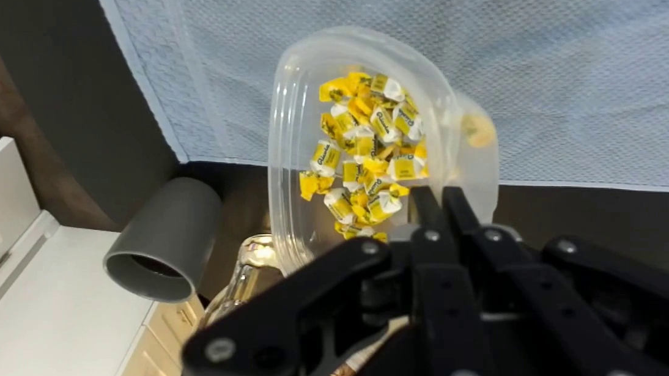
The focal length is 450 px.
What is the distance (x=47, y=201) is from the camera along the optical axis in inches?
80.71

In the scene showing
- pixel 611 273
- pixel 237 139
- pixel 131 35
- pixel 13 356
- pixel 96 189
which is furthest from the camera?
pixel 13 356

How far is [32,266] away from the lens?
6.360ft

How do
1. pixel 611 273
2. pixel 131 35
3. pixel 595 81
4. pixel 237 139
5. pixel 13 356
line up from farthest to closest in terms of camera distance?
1. pixel 13 356
2. pixel 237 139
3. pixel 131 35
4. pixel 595 81
5. pixel 611 273

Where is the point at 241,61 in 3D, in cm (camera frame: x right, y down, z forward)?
(-7.5, -10.2, 36.5)

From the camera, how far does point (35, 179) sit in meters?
1.949

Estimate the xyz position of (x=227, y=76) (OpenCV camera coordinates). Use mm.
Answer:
(-89, -93, 379)

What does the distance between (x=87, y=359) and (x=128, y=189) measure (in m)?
1.564

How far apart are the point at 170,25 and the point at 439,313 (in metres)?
0.338

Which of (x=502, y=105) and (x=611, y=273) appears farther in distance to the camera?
(x=502, y=105)

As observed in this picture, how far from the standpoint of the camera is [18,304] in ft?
6.037

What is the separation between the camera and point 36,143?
5.871 ft

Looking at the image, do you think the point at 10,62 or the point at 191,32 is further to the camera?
the point at 10,62

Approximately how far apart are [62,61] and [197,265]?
21.5 centimetres

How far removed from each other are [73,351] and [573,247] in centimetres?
204.8

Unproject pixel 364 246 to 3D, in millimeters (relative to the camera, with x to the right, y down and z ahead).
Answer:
(8, 16, 121)

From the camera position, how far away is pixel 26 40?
1.285ft

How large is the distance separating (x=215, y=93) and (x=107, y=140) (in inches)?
5.73

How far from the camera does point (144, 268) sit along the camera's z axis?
1.568ft

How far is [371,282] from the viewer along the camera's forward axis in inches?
4.64

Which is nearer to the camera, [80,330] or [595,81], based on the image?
[595,81]

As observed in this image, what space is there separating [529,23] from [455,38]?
0.161ft

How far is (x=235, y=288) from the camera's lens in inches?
22.84
